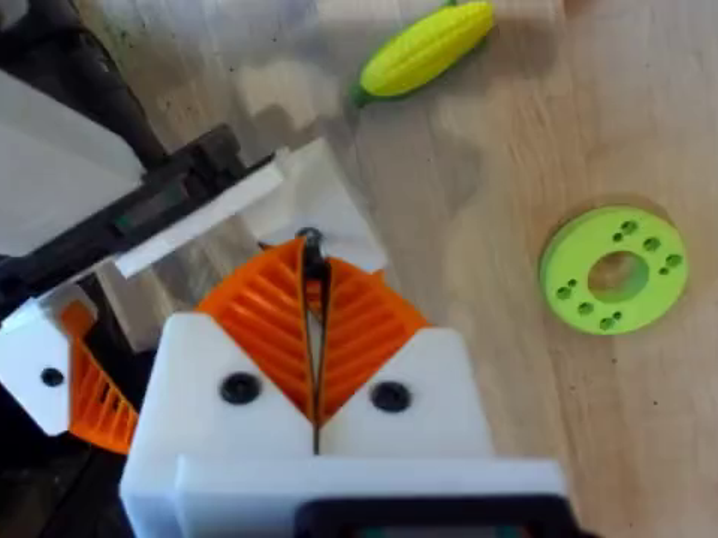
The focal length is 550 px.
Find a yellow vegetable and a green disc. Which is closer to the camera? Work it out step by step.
Yellow vegetable: at (422, 51), depth ≈ 31.3 cm
Green disc: at (618, 236), depth ≈ 35.4 cm
Depths: 31.3 < 35.4
Closer to the camera: yellow vegetable
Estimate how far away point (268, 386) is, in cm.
14.3
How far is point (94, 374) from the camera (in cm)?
25.2
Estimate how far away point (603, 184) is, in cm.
35.7
